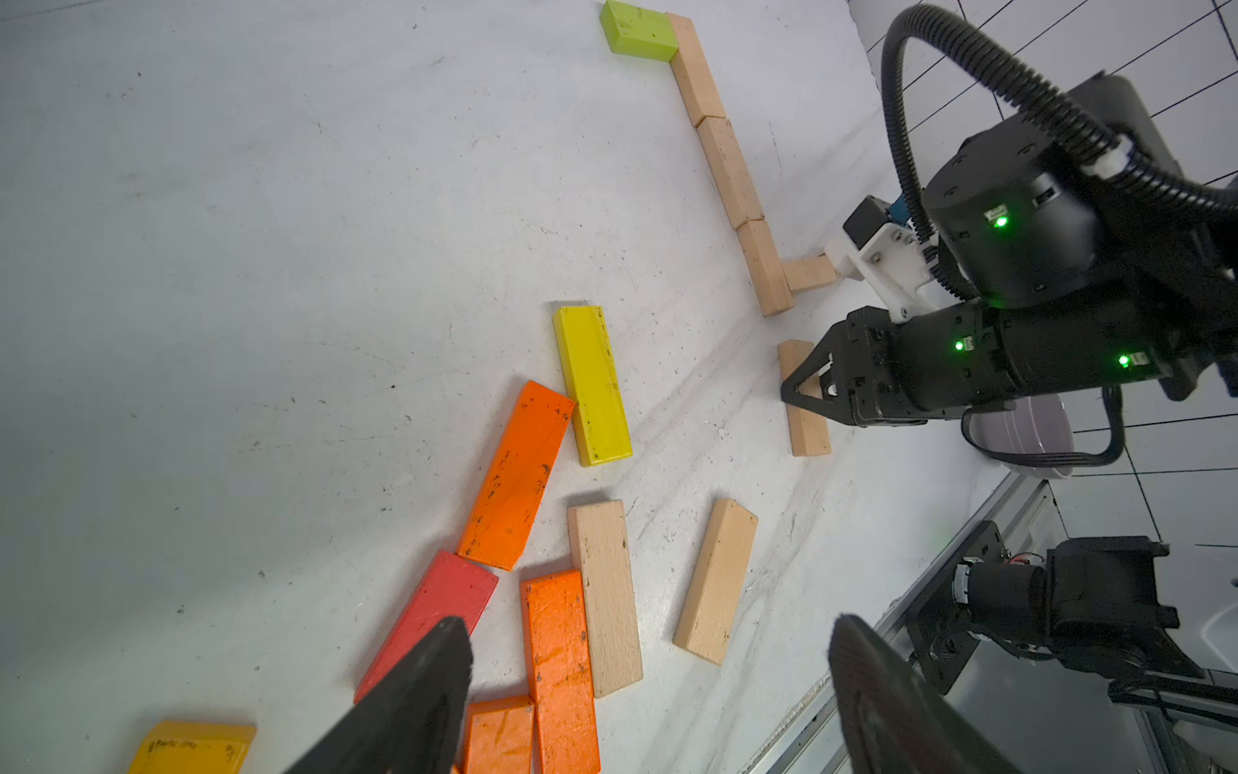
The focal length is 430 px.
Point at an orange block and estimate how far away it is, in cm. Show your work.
Position in the image: (509, 498)
Edges: (490, 466), (546, 486)
Size in the image = sqrt((546 - 490)**2 + (486 - 466)**2) = 59 px
Physical size ~ 3.0 cm
Distance from the camera = focal length * physical size / size in the image = 430 * 3.0 / 59 = 21.9 cm
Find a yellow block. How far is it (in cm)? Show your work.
Position in the image: (599, 420)
Edges: (578, 306), (607, 461)
Size in the image = sqrt((607 - 578)**2 + (461 - 306)**2) = 158 px
Physical size ~ 8.8 cm
Distance from the camera = focal length * physical size / size in the image = 430 * 8.8 / 158 = 23.9 cm
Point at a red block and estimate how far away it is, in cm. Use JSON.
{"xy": [458, 587], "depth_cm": 19.7}
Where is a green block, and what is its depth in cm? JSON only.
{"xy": [638, 30], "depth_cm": 33.9}
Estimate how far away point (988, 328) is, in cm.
22.8
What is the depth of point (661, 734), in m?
0.25
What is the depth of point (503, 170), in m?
0.27
